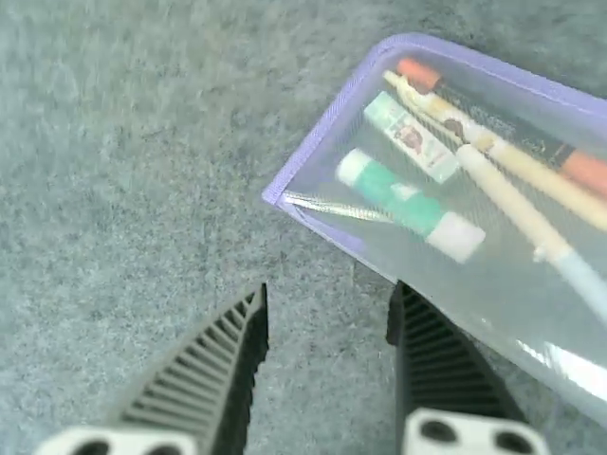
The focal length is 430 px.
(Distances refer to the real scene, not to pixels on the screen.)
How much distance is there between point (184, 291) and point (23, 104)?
14.6cm

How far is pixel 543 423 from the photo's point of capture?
249 millimetres

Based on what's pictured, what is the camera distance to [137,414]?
8.1 centimetres

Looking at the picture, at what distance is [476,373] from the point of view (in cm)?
9.0

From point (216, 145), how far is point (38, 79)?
0.370ft

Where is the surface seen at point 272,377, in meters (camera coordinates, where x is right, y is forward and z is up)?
(-0.017, 0.251, -0.088)

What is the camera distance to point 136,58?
25.2 centimetres

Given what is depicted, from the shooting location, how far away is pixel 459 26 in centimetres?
24.9

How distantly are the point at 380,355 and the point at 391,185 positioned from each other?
100mm

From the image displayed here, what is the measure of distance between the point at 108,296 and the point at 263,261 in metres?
0.093

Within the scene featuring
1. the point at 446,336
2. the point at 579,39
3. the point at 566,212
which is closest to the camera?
the point at 446,336

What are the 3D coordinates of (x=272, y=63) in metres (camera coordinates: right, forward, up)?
(-0.017, 0.251, 0.097)

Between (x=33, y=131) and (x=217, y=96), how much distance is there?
0.364ft

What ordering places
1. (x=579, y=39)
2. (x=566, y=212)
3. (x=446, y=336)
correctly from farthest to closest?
(x=579, y=39) → (x=566, y=212) → (x=446, y=336)

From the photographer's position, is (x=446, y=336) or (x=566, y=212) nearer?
(x=446, y=336)

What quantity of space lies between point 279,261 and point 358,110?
100mm

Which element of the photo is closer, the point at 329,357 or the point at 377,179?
the point at 377,179

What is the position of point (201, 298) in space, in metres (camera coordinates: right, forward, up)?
(-0.059, 0.252, -0.041)

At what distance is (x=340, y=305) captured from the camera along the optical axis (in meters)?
0.251

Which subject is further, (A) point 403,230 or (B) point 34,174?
(B) point 34,174

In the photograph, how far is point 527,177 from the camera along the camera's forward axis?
0.724 feet

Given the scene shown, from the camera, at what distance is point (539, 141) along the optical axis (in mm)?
225

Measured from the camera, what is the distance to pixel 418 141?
22.3cm
